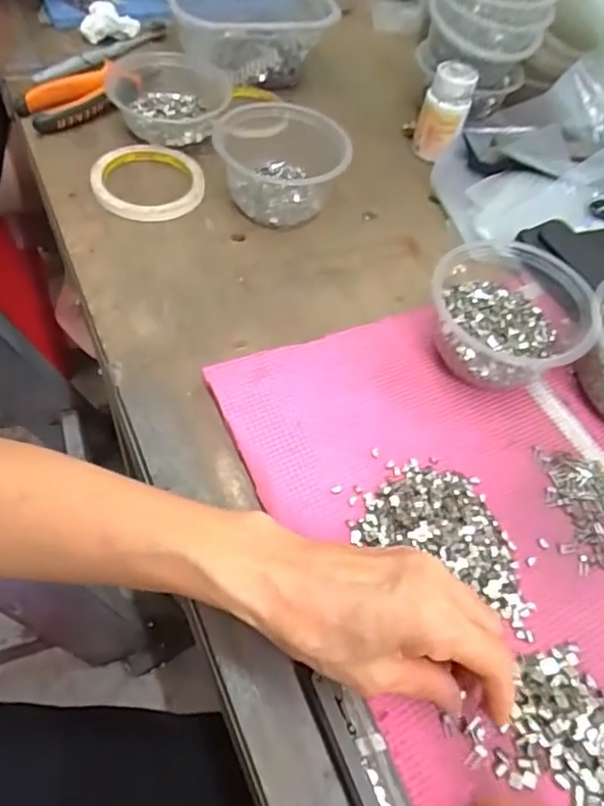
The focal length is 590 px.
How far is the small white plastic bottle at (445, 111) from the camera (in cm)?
59.1
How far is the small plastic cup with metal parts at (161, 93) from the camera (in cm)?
56.9
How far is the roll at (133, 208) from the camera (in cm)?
53.2
